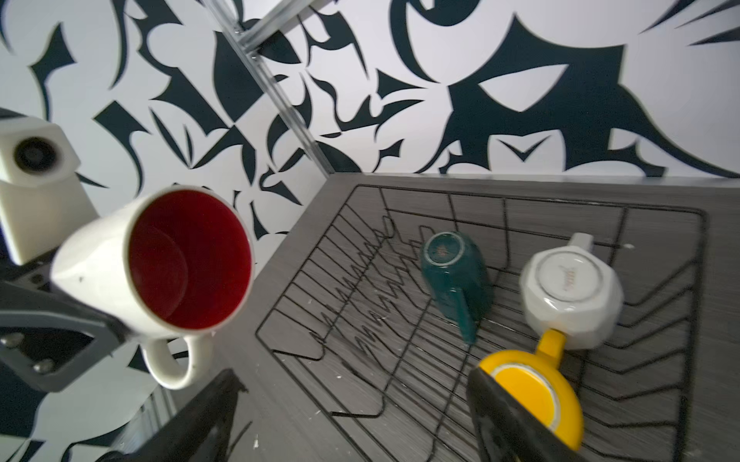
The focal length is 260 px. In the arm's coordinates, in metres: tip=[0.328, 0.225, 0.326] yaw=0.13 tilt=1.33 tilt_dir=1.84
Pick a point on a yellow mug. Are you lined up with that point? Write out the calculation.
Yellow mug: pixel (528, 374)
Where the gripper would land if lowered straight down: below the picture
Error right in the picture ~ 0.068 m
Error up in the picture ~ 0.049 m
Picture right, in the arm's axes = (cos(yaw), sin(yaw)) = (cos(0.13), sin(0.13)) = (0.992, 0.130)
Picture up, in the arm's axes = (-sin(yaw), cos(yaw)) = (-0.130, 0.992)
Move = error right * picture right + error up * picture up = 0.068 * (0.992, 0.130) + 0.049 * (-0.130, 0.992) = (0.061, 0.057) m
Goal = tip + move = (0.328, 0.225) + (0.061, 0.057) = (0.389, 0.282) m
Length of the move = sqrt(0.061**2 + 0.057**2) = 0.083 m
Lined up (within 0.02 m)? 0.083 >= 0.02, so no
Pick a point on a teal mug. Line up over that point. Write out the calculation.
Teal mug: pixel (453, 265)
Where the gripper would land if lowered straight down: below the picture
Error right in the picture ~ 0.042 m
Error up in the picture ~ 0.159 m
Picture right, in the arm's axes = (cos(yaw), sin(yaw)) = (cos(0.13), sin(0.13)) = (0.992, 0.130)
Picture up, in the arm's axes = (-sin(yaw), cos(yaw)) = (-0.130, 0.992)
Move = error right * picture right + error up * picture up = 0.042 * (0.992, 0.130) + 0.159 * (-0.130, 0.992) = (0.021, 0.163) m
Goal = tip + move = (0.328, 0.225) + (0.021, 0.163) = (0.349, 0.388) m
Length of the move = sqrt(0.021**2 + 0.163**2) = 0.164 m
Already lined up (within 0.02 m)? 0.164 >= 0.02, so no
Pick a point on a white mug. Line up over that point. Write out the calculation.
White mug: pixel (569, 284)
Where the gripper would land if lowered straight down: below the picture
Error right in the picture ~ 0.129 m
Error up in the picture ~ 0.104 m
Picture right, in the arm's axes = (cos(yaw), sin(yaw)) = (cos(0.13), sin(0.13)) = (0.992, 0.130)
Picture up, in the arm's axes = (-sin(yaw), cos(yaw)) = (-0.130, 0.992)
Move = error right * picture right + error up * picture up = 0.129 * (0.992, 0.130) + 0.104 * (-0.130, 0.992) = (0.114, 0.120) m
Goal = tip + move = (0.328, 0.225) + (0.114, 0.120) = (0.442, 0.345) m
Length of the move = sqrt(0.114**2 + 0.120**2) = 0.166 m
Already lined up (within 0.02 m)? 0.166 >= 0.02, so no
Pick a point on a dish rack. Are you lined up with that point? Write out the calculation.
Dish rack: pixel (366, 345)
Where the gripper would land if lowered straight down: below the picture
Error right in the picture ~ -0.139 m
Error up in the picture ~ 0.170 m
Picture right, in the arm's axes = (cos(yaw), sin(yaw)) = (cos(0.13), sin(0.13)) = (0.992, 0.130)
Picture up, in the arm's axes = (-sin(yaw), cos(yaw)) = (-0.130, 0.992)
Move = error right * picture right + error up * picture up = -0.139 * (0.992, 0.130) + 0.170 * (-0.130, 0.992) = (-0.160, 0.151) m
Goal = tip + move = (0.328, 0.225) + (-0.160, 0.151) = (0.168, 0.376) m
Length of the move = sqrt((-0.160)**2 + 0.151**2) = 0.220 m
Lined up (within 0.02 m)? 0.220 >= 0.02, so no
